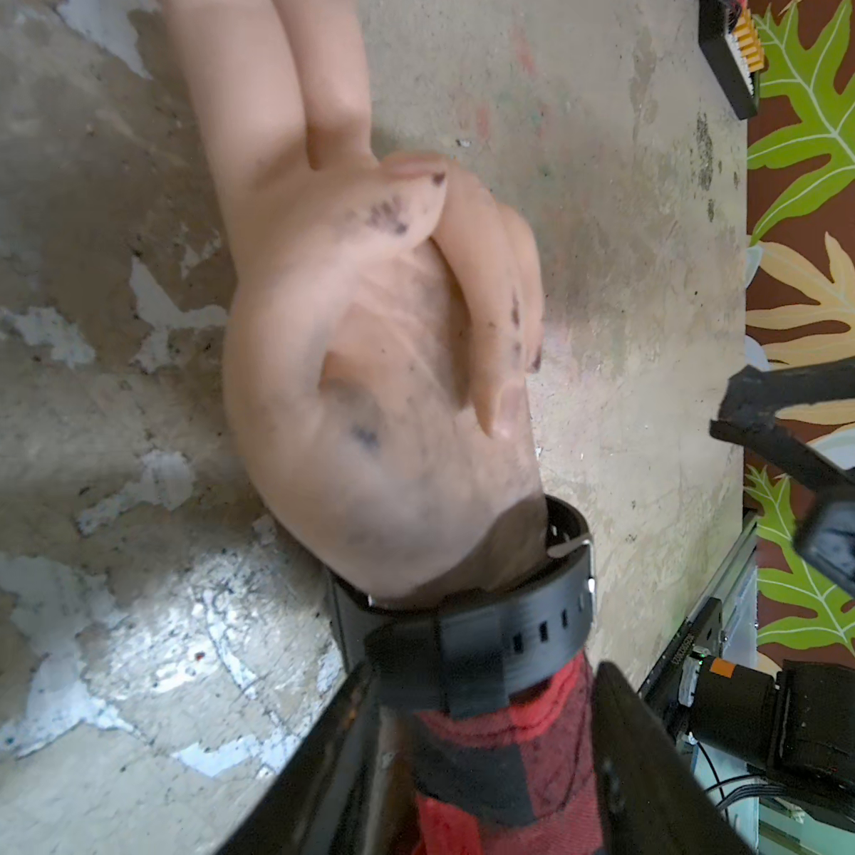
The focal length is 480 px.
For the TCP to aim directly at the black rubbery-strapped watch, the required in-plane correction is 0.005 m to the left and 0.001 m up.
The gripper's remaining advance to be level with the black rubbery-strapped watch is 0.008 m.
